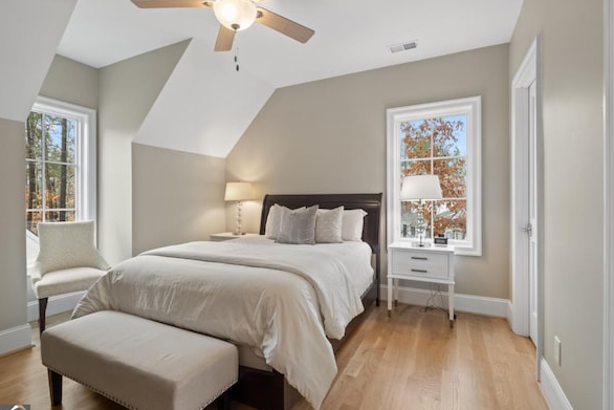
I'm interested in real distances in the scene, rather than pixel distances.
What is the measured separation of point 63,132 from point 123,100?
791 mm

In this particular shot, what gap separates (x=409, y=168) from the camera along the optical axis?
3.71 metres

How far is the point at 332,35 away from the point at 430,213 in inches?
86.0

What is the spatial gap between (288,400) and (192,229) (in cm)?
309

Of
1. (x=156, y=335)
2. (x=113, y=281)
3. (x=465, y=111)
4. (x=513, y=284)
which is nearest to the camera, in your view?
(x=156, y=335)

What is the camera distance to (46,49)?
2290mm

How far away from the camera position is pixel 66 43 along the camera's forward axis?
3094 millimetres

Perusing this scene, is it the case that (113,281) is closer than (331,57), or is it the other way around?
(113,281)

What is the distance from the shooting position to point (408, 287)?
3.58m

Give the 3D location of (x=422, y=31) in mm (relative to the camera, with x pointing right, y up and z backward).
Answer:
(1097, 1642, -2942)

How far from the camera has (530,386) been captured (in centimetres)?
202

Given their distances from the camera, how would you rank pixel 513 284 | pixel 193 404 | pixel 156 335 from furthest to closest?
pixel 513 284 → pixel 156 335 → pixel 193 404

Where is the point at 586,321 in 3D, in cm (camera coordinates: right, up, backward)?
(124, -52, -140)

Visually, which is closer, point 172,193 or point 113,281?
point 113,281

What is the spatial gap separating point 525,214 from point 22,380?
4.04 metres

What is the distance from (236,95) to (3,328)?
3.28m

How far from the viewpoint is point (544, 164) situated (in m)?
1.99

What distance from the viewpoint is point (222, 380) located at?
4.94 ft

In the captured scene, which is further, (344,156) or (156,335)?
(344,156)

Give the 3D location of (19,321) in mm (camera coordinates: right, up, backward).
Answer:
(-2387, -964, -2494)

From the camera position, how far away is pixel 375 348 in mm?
2517

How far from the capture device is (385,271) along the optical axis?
366 centimetres

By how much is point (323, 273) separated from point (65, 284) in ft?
7.63
